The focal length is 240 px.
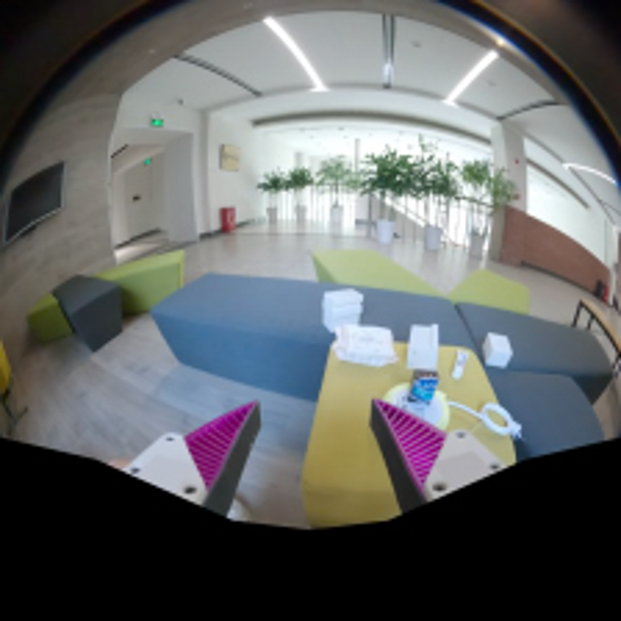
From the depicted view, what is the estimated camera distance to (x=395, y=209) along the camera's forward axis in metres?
4.281

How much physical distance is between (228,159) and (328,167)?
2.491 meters

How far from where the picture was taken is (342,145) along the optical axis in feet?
19.183

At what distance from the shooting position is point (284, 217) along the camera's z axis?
6.335 m

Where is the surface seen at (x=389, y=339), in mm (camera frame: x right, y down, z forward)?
(185, 70, 550)

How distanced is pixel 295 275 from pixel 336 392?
6.933ft

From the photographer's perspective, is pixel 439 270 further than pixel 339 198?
No

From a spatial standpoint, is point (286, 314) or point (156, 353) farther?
point (156, 353)

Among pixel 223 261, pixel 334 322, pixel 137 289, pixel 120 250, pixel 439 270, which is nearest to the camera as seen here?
pixel 334 322

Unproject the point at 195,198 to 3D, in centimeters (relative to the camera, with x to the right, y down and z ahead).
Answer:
(-232.0, -224.1, 409.5)

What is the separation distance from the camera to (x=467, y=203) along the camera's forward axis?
3.734 meters

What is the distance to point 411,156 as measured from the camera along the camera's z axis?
3.170 m

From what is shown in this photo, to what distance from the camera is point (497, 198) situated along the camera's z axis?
2932 mm

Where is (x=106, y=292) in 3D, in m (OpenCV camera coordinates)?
(-1.281, -0.109, 1.099)

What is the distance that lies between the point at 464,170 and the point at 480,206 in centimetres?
101.0

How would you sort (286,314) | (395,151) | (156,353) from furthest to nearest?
1. (395,151)
2. (156,353)
3. (286,314)

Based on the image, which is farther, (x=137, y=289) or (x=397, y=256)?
(x=397, y=256)

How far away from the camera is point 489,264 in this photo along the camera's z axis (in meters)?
3.212

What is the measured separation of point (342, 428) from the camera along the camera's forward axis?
38.1 centimetres

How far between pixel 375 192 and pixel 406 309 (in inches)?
135.59

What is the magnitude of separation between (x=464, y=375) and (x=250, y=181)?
6509 millimetres

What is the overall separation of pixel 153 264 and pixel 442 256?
12.250 feet

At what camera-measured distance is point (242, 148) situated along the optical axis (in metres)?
4.919
